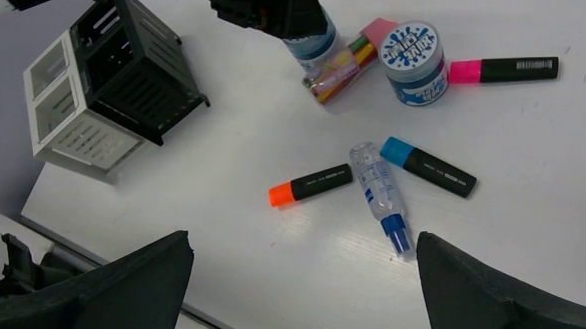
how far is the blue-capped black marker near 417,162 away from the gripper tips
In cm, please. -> 29.1 centimeters
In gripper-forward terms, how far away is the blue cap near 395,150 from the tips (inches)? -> 9.0 inches
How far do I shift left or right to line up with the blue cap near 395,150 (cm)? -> right 8.8 centimeters
